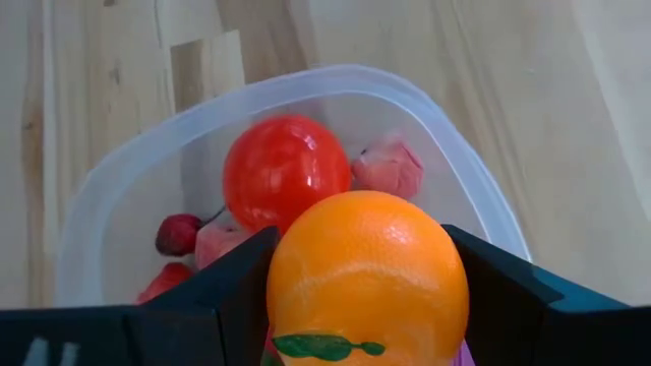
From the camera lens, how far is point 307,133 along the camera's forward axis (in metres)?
0.129

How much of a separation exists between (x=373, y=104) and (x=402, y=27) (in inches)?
1.75

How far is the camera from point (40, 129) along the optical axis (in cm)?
19.5

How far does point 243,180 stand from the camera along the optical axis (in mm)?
127

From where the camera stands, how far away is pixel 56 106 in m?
0.196

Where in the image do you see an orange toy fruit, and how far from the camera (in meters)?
[366, 275], 0.069 meters

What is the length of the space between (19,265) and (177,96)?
0.420ft

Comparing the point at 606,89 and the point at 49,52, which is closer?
the point at 606,89

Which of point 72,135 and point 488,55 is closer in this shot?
point 488,55

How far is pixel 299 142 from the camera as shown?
0.126 meters

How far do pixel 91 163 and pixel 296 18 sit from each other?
142mm

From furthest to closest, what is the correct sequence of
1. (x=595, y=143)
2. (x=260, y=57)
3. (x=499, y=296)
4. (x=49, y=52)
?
(x=49, y=52)
(x=260, y=57)
(x=595, y=143)
(x=499, y=296)

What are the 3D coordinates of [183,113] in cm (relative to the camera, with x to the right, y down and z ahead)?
(-8.2, -4.0, 18.2)

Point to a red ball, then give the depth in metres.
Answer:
(286, 168), 0.123 metres

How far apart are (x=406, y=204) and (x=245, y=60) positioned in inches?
5.52

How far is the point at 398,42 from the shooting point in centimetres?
17.1

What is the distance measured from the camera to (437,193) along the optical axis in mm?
155

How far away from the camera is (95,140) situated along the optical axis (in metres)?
0.188

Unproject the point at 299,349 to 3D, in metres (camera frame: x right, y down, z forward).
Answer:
(-0.007, 0.035, 0.071)
